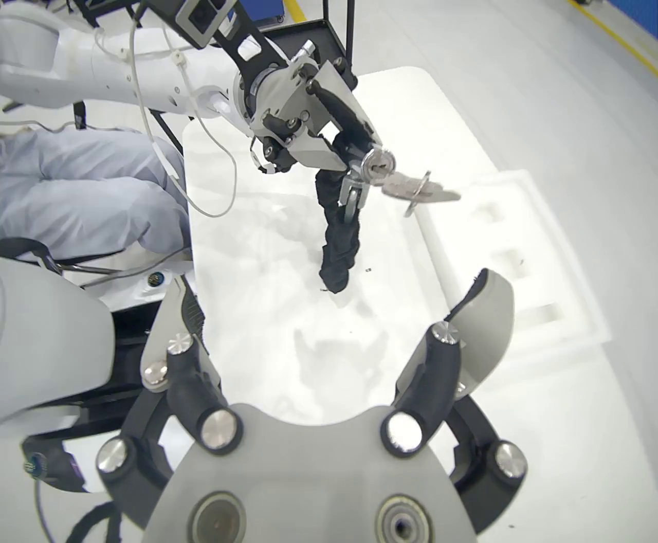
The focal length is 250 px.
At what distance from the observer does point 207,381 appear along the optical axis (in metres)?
0.074

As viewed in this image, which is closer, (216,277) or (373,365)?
(373,365)

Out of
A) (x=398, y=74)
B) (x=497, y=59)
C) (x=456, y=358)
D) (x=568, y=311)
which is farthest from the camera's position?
(x=497, y=59)

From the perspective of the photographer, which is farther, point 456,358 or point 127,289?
point 127,289

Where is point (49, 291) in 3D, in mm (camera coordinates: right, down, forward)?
(-354, 39, 298)

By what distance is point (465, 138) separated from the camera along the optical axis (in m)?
0.503

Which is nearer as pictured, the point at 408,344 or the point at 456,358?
the point at 456,358

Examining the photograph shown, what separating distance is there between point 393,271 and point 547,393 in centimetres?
29.4

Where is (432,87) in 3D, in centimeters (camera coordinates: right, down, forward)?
(27.2, -42.2, 56.5)

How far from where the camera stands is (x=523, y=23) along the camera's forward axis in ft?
5.822

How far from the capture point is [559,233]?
36.8cm

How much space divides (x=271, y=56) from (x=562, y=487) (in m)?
0.646

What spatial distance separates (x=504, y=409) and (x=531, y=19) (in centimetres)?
314.5

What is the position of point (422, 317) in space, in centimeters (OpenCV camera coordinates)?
(16.3, 8.9, 38.7)

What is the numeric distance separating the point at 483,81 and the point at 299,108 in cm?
202.6

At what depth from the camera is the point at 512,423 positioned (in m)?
0.326

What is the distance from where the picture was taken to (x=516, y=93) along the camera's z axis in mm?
1460

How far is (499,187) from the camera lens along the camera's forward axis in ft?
1.366

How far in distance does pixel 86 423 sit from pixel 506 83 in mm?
2598

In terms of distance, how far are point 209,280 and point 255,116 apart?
302 millimetres

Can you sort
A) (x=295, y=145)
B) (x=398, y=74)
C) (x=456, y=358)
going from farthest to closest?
(x=398, y=74)
(x=295, y=145)
(x=456, y=358)

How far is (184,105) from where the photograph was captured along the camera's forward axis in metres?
0.286

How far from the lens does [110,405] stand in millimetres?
585
